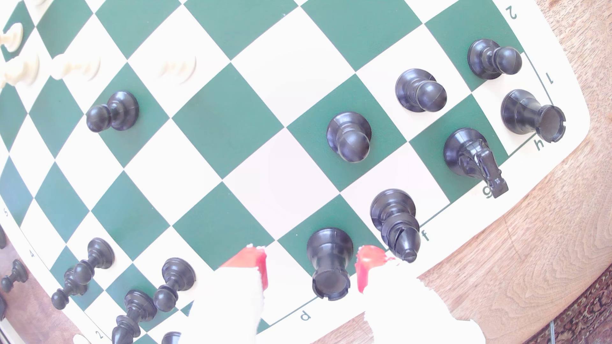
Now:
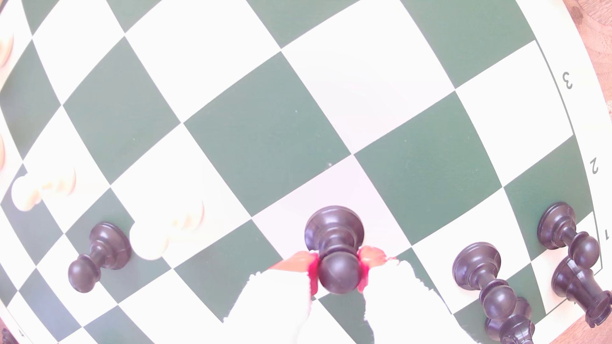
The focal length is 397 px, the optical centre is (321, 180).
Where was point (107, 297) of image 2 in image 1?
[114, 162]
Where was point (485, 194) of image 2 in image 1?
[408, 29]
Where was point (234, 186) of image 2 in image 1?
[217, 40]
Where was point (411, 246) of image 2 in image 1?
[355, 72]
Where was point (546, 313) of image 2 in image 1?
[508, 155]
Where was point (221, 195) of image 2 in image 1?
[208, 48]
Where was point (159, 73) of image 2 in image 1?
out of view
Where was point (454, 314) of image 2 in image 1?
[410, 142]
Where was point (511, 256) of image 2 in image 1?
[448, 85]
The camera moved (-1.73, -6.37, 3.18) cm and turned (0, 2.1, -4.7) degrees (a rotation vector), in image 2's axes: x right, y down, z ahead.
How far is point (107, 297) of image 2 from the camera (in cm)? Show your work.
In image 1: (114, 162)
Lens distortion: too large to triangulate
Estimated depth: about 13.1 cm
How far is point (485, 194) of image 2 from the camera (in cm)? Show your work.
In image 1: (408, 29)
Lens distortion: too large to triangulate
Estimated depth: about 11.7 cm
